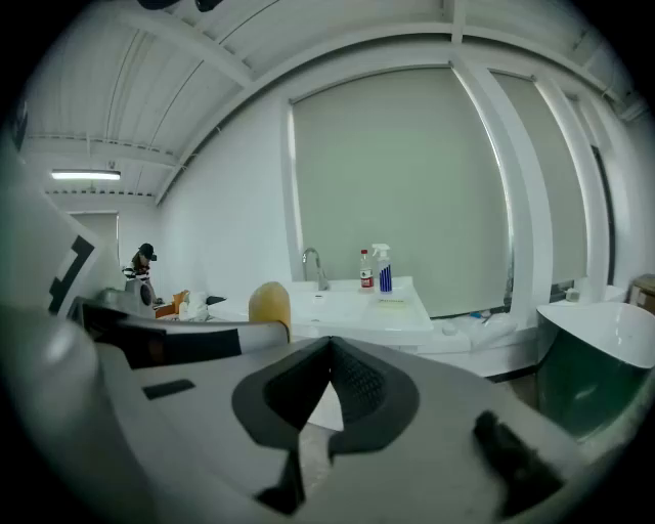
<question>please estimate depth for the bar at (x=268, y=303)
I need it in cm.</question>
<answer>About 11.1 cm</answer>
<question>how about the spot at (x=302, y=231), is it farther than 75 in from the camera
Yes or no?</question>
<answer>No</answer>
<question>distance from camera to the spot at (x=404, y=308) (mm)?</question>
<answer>About 520 mm</answer>
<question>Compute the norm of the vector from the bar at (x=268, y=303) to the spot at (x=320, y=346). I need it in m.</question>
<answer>About 0.051 m</answer>
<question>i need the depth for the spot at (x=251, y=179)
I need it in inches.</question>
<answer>About 46.2 in</answer>
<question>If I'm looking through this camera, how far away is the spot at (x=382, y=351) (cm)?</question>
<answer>About 8.0 cm</answer>
